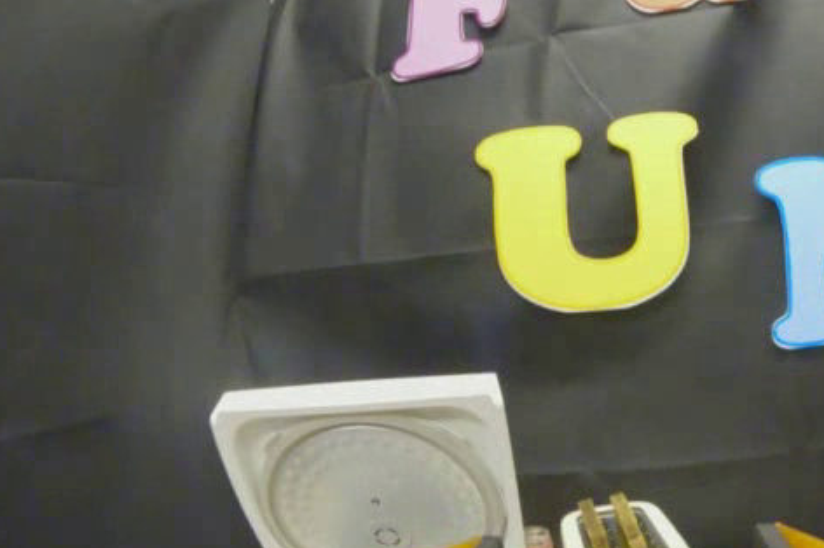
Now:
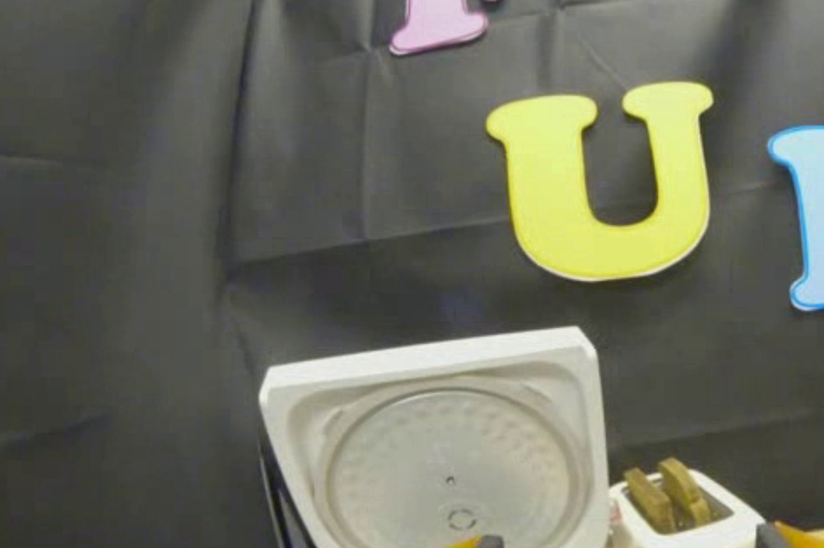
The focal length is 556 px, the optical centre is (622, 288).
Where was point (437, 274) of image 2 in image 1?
[430, 298]
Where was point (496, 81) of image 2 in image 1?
[489, 109]
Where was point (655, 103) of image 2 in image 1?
[639, 134]
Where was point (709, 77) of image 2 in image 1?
[697, 106]
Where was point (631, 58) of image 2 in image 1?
[619, 86]
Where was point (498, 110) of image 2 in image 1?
[487, 140]
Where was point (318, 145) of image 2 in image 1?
[324, 170]
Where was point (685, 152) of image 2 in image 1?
[667, 185]
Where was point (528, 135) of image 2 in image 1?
[513, 165]
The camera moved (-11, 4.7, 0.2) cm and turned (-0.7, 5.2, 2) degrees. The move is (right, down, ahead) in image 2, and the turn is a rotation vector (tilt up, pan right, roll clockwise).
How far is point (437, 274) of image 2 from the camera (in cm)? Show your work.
In image 1: (430, 298)
Lens distortion: too large to triangulate
Estimated depth ≈ 85.8 cm
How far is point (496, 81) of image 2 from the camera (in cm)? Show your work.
In image 1: (489, 109)
Lens distortion: too large to triangulate
Estimated depth ≈ 87.0 cm
